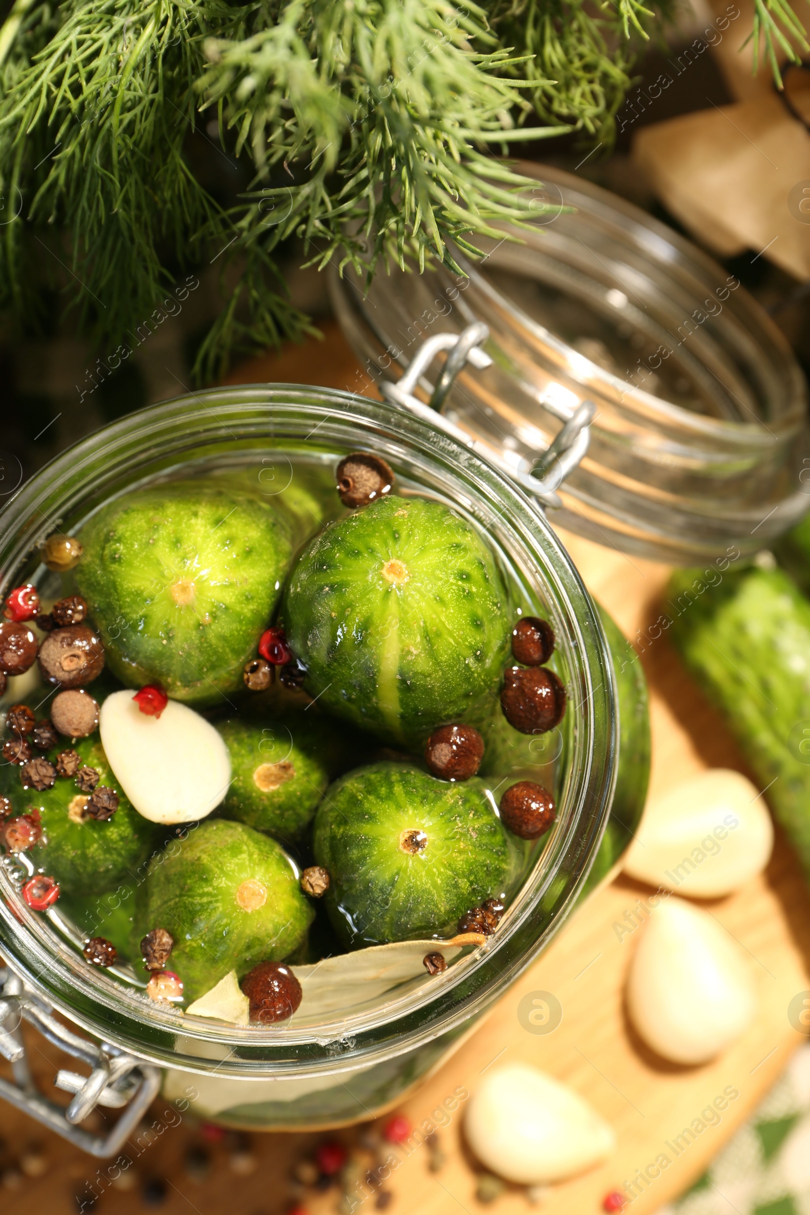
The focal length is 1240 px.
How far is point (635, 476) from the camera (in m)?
0.20
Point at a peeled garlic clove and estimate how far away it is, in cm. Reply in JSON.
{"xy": [689, 984], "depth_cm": 19.3}
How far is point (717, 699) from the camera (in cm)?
20.4
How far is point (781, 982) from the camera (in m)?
0.20
